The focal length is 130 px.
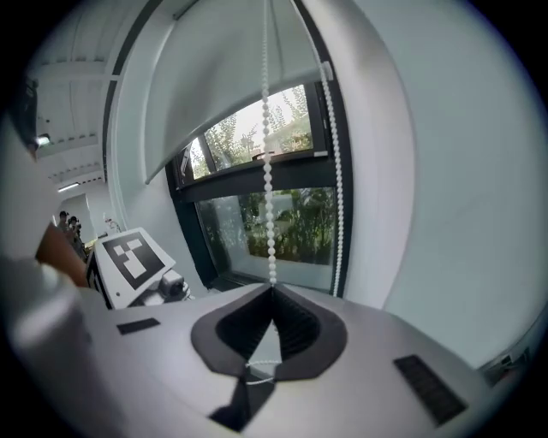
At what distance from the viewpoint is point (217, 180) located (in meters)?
0.446

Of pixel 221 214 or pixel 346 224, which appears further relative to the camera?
pixel 221 214

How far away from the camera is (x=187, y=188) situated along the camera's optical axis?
0.536 meters

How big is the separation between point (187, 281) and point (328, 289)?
0.804m

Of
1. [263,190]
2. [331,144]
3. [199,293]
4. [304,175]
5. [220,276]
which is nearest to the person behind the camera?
[331,144]

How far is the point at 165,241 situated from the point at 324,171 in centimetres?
74.9

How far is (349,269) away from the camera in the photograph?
29.6 centimetres

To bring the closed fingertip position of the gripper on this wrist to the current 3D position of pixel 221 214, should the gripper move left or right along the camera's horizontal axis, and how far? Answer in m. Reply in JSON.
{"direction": "left", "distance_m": 0.333}

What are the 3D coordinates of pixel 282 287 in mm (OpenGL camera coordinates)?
(4, -54, -96)

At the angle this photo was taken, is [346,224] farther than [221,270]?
No

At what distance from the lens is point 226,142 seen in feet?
1.924

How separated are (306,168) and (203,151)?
668 millimetres

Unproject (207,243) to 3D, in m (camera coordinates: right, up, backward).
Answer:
(-0.443, -0.151, -0.762)

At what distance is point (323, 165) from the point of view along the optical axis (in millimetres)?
299

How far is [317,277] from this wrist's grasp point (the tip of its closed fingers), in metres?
0.661

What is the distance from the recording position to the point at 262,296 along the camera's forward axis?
89 millimetres

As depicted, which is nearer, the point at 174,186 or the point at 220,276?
the point at 174,186

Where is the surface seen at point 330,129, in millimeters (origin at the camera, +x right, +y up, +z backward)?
(127, 216, -258)

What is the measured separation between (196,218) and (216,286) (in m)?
0.456

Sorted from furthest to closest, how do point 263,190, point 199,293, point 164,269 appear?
point 199,293, point 263,190, point 164,269

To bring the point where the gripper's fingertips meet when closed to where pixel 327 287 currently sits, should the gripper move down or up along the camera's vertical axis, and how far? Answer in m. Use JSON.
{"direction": "down", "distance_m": 0.322}

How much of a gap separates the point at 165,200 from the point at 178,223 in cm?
13.9

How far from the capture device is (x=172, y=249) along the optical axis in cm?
55.7

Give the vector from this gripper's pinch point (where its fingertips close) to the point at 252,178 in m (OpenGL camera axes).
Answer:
(-0.070, 0.183, -0.281)

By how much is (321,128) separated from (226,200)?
1.978ft

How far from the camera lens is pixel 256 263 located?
78.9cm

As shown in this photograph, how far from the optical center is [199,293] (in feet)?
2.222
